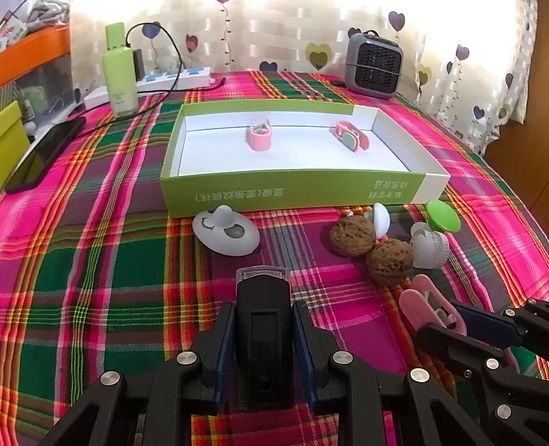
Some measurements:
Looking at this photo, would you say point x=153, y=35 is nearer to the camera than point x=62, y=281? Write 1 for yes and 0 for no.
0
Can you tell me which is farther away, point x=464, y=242 or point x=93, y=113?
Point x=93, y=113.
At what distance from the camera does point x=125, y=177 appear? Roughly is fine.
0.21m.
Is point x=447, y=243 farther from the camera than point x=432, y=195, or is it the other way around?
Point x=432, y=195.
